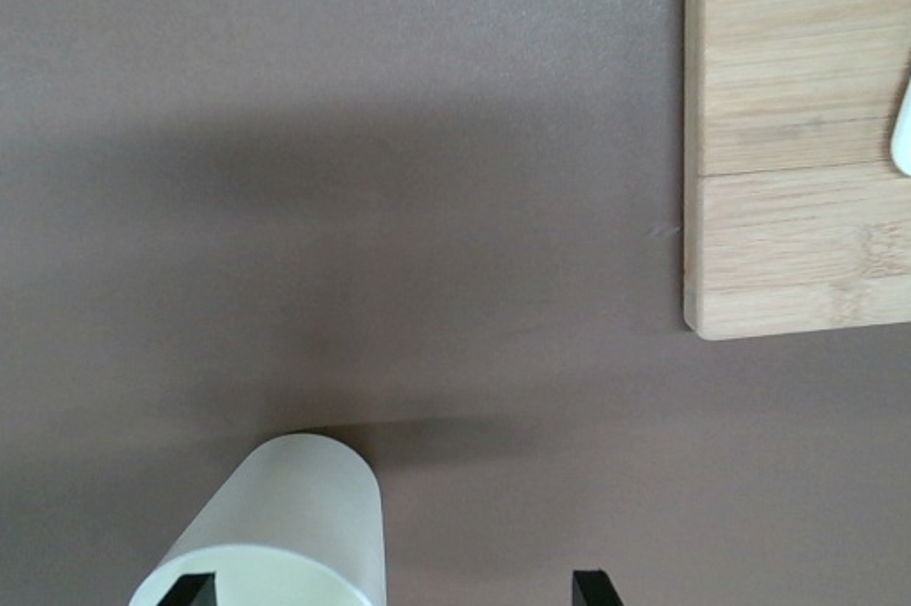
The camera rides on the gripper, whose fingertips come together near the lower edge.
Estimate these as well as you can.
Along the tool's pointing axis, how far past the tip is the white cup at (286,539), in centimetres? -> around 2.6 cm
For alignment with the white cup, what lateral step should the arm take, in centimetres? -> left 3.1 cm
